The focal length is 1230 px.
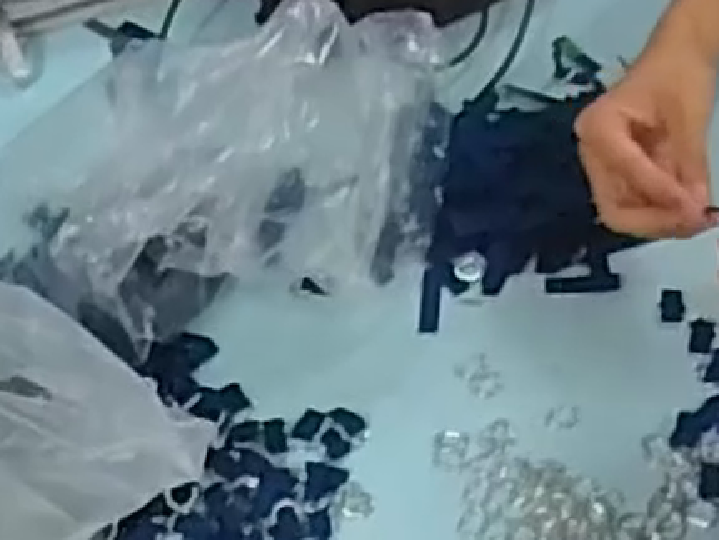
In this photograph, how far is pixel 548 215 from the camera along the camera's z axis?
794mm

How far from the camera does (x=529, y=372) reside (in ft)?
2.44

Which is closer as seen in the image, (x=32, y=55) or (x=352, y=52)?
(x=352, y=52)

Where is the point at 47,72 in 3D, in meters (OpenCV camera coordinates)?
(-0.243, -0.154, 0.962)

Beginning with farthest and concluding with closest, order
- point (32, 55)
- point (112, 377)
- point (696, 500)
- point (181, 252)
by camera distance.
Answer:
point (32, 55)
point (181, 252)
point (696, 500)
point (112, 377)

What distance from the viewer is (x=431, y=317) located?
0.78m

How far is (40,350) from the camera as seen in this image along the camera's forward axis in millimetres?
614

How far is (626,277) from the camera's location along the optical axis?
769 mm

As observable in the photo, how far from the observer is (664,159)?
2.355 feet

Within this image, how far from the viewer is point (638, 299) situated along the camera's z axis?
2.490ft

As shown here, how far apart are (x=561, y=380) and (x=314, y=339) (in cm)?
15.6

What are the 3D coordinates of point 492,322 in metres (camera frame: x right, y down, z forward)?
(0.083, 0.033, 0.770)

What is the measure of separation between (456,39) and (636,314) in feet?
0.87

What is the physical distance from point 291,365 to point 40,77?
34.8cm

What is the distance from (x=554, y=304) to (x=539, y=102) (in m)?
0.17

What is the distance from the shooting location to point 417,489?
0.71 meters

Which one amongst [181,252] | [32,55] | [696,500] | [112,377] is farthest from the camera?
[32,55]

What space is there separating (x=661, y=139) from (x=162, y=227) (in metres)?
0.30

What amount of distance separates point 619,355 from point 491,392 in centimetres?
8.0

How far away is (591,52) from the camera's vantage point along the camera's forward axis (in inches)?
34.79

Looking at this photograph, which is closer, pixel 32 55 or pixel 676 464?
pixel 676 464

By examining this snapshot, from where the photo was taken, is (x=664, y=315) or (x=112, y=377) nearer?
(x=112, y=377)

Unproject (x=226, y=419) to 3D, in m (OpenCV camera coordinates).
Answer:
(-0.080, 0.089, 0.745)
